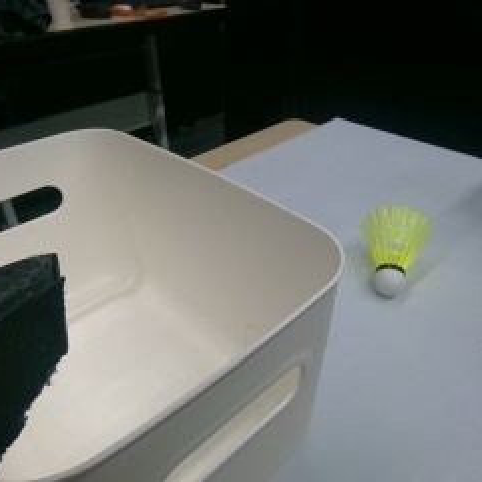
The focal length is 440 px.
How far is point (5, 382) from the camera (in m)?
0.07
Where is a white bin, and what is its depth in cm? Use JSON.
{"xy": [201, 272], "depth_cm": 33.3}
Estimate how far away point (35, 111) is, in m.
1.67
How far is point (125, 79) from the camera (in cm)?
187.8
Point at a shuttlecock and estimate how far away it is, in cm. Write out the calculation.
Position in the image: (396, 225)
Endpoints: (374, 276), (405, 206)
Span in the image = sqrt((405 - 374)^2 + (276 - 206)^2) = 77 px
Real span: about 7.5 cm
Depth = focal length * real span / span in the image = 440 * 7.5 / 77 = 42.9 cm
